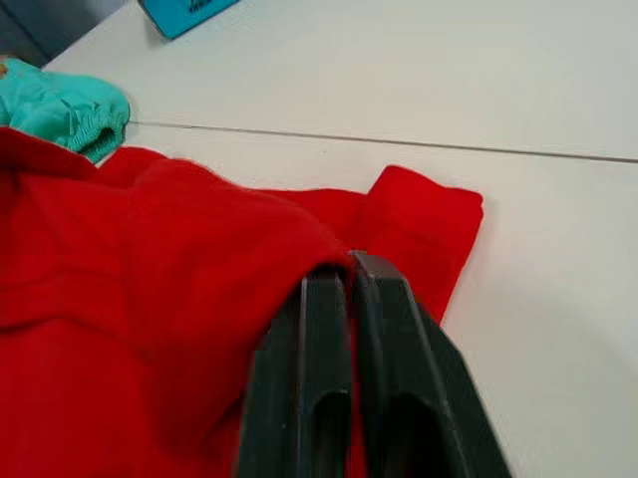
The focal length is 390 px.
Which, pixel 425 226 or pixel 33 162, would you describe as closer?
pixel 425 226

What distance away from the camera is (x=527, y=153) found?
0.166 m

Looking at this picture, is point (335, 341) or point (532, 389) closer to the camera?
point (335, 341)

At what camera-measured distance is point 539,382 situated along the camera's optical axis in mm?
112

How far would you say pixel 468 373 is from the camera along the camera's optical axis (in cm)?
6.2

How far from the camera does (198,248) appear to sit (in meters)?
0.092

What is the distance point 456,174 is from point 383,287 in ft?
0.392

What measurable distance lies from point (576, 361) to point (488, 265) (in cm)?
4.0

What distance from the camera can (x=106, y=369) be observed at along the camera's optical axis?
0.144 m

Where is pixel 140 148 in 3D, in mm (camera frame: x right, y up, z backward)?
(-120, 58, -260)

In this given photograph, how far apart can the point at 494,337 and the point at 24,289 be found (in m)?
0.203

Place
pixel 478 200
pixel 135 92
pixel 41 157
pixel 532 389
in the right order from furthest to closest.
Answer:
pixel 135 92 > pixel 41 157 > pixel 478 200 > pixel 532 389

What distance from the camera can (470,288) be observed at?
0.137m

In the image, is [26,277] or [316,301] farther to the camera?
[26,277]

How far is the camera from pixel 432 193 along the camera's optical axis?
0.153 m

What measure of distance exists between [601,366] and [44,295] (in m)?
0.215

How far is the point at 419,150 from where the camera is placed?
195 millimetres

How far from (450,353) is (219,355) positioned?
46mm

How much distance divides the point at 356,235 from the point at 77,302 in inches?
4.86

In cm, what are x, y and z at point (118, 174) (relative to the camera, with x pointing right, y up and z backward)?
(-12.4, 3.8, -23.9)

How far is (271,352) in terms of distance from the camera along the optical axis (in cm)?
6.4

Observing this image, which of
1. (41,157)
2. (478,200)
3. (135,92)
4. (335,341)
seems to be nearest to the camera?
(335,341)

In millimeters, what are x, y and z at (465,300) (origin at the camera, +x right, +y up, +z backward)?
(50, -22, -135)
